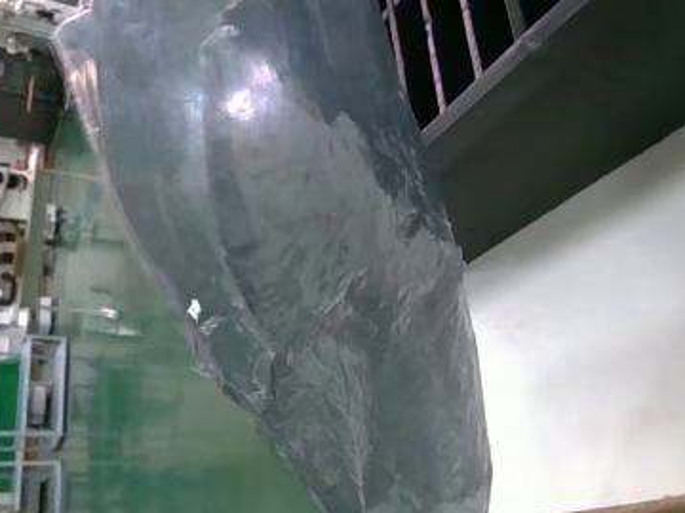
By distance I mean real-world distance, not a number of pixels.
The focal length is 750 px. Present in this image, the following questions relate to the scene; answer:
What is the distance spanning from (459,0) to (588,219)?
0.600 ft

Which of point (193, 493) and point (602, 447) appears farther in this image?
point (193, 493)

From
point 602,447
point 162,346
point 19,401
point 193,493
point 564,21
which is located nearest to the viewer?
point 564,21

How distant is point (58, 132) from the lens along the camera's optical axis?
743.5 cm

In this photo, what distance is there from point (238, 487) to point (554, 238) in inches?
105.29

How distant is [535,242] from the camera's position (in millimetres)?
589

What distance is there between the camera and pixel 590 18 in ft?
1.256

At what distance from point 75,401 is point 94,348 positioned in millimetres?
725

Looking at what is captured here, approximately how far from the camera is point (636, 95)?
0.447 meters

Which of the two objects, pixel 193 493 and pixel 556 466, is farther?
pixel 193 493

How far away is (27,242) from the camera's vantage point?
4504 millimetres

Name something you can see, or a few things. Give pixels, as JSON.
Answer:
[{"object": "packaging", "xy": [301, 198]}]

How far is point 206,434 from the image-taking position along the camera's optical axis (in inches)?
133.69

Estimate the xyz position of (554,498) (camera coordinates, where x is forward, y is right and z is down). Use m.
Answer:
(0.529, 0.151, 0.173)

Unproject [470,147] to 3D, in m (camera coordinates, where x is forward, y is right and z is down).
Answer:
(0.480, 0.082, -0.070)

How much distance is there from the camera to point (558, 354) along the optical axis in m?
0.548

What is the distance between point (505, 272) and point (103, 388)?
17.116 feet

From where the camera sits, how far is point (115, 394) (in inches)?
197.50
